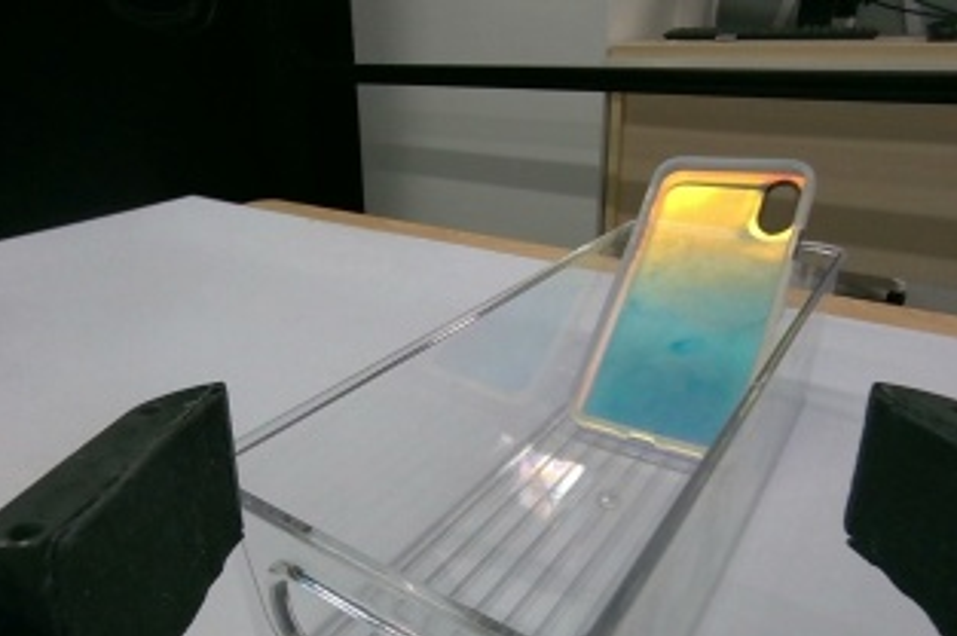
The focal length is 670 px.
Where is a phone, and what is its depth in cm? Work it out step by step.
Location: (695, 301)
Opposite edges: (623, 271), (777, 320)
Size in pixels = √((777 − 623)² + (320 − 271)²) = 162 px
Actual size ≈ 7.3 cm
Depth = focal length × actual size / size in pixels = 670 × 7.3 / 162 = 30.2 cm
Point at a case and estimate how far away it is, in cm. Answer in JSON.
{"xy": [490, 545], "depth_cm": 22.6}
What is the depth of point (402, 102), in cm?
172.2
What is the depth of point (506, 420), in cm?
26.4
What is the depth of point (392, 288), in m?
0.459
